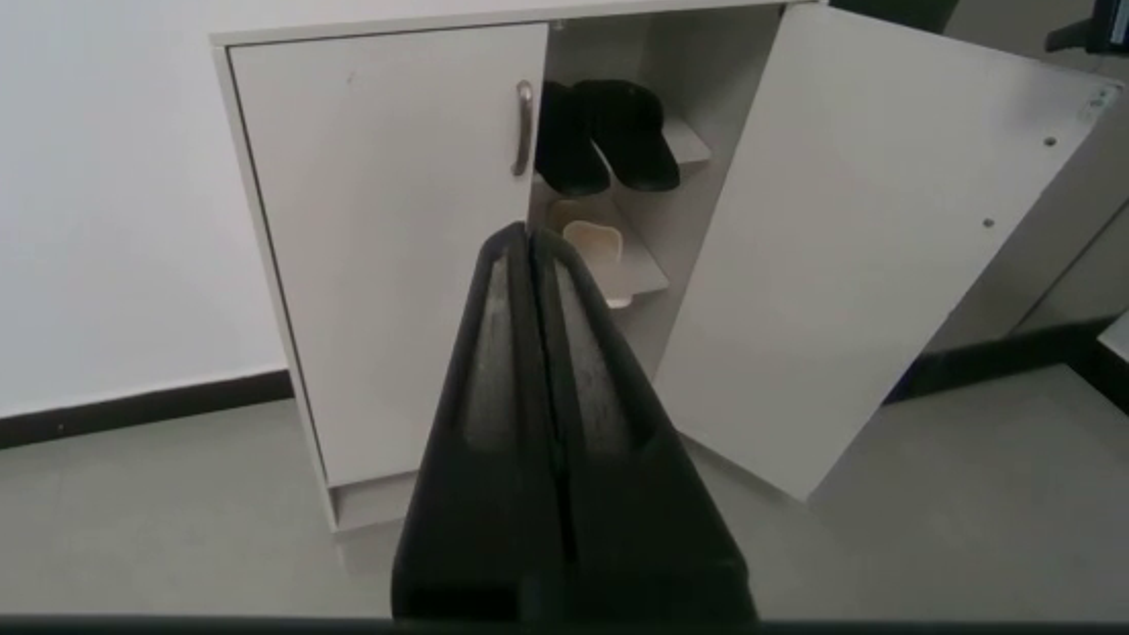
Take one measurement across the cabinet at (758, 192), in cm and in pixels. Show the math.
Real size ≈ 71.0 cm
Endpoints: (256, 226), (1054, 173)
Size in the image = √((1054 − 256)² + (226 − 173)²) = 800 px
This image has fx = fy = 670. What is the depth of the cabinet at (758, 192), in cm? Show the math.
Depth = focal length × real size ÷ size in the image = 670 × 71.0 ÷ 800 = 59.5 cm
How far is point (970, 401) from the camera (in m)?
1.377
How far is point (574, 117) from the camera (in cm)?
81.9
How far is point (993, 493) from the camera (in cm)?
125.1
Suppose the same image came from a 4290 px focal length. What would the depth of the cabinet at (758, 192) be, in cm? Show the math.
Depth = focal length × real size ÷ size in the image = 4290 × 71.0 ÷ 800 = 380.7 cm
